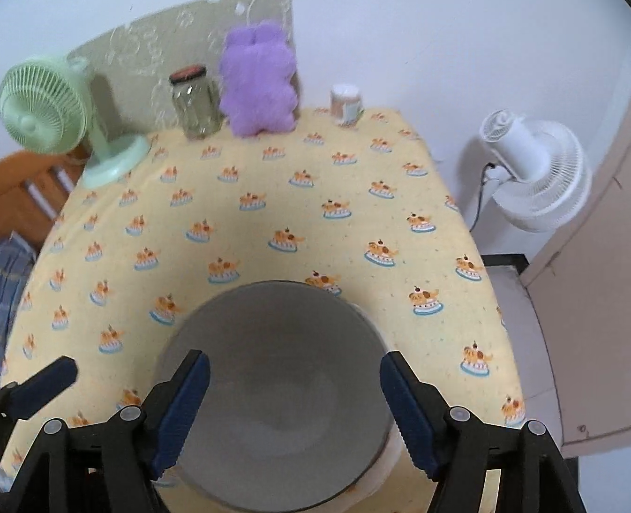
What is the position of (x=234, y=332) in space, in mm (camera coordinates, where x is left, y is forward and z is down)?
(48, 161, 44)

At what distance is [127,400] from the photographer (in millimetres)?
231

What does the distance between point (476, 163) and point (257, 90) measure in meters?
0.624

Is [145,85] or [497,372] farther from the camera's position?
[145,85]

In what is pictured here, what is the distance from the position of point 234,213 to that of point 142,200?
178 mm

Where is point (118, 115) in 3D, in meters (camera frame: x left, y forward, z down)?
(0.444, 0.495, -0.342)

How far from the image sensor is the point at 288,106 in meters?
0.462

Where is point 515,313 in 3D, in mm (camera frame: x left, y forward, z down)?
(-906, 1052, 228)

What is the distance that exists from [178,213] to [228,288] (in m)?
0.159

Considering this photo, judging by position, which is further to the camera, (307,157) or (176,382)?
(307,157)

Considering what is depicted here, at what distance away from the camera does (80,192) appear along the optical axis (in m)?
0.440

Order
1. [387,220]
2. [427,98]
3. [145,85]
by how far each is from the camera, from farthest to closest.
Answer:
[427,98], [145,85], [387,220]

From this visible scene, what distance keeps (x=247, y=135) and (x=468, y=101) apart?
52.3 cm

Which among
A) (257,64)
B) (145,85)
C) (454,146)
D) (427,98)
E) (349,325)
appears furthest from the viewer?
(454,146)

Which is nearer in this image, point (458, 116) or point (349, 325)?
point (349, 325)

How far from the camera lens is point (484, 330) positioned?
27.9 cm

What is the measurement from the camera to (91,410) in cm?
21.7

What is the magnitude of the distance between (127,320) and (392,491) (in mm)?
340

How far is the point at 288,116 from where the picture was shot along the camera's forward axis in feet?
1.565

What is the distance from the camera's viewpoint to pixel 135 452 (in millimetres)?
51

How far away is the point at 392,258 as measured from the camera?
0.336 metres

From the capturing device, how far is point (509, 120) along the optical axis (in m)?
0.433

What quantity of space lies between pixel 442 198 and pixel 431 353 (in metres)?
0.240
